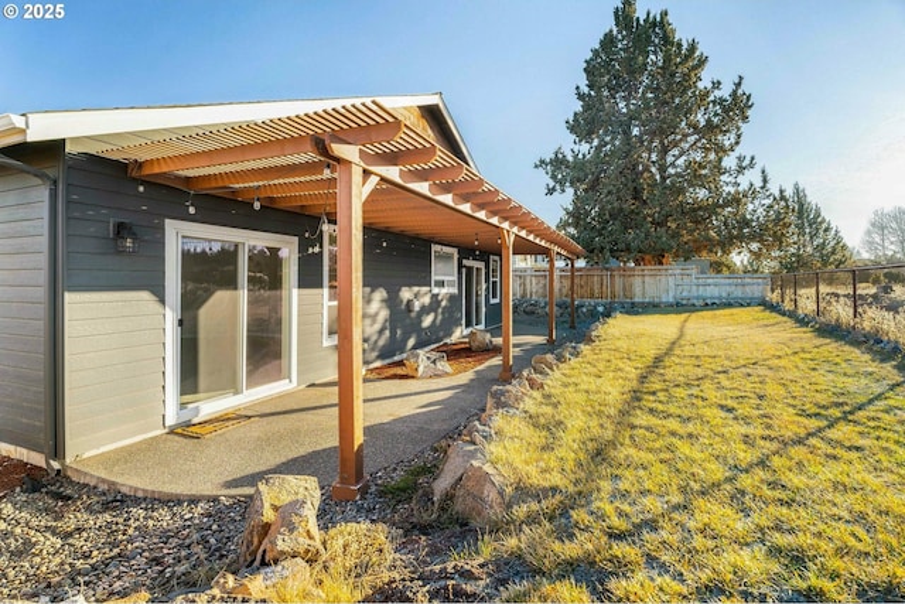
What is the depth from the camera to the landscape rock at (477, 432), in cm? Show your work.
Edges: (466, 427), (491, 440)
Physical size parallel to the image plane ≈ 23.4 cm
Size in pixels = √((491 − 466)² + (440 − 427)²) = 28 px
Focal length ≈ 440 px
Depth = focal length × physical size ÷ size in pixels = 440 × 23.4 ÷ 28 = 367.7 cm
